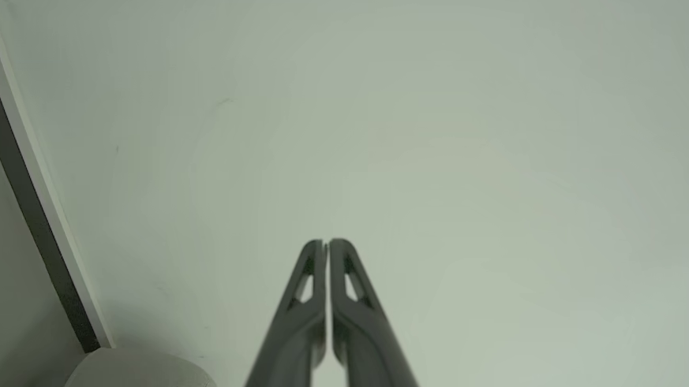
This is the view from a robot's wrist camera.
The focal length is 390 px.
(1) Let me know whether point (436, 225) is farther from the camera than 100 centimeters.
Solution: No.
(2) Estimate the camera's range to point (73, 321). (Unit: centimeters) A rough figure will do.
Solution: Depth: 74 centimeters.
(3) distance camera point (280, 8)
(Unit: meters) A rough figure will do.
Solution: It's about 0.52 meters away.
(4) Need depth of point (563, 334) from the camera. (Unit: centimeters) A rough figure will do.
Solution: About 82 centimeters.
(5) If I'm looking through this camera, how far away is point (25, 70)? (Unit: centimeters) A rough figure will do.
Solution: Around 53 centimeters.
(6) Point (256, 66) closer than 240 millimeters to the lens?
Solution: No.
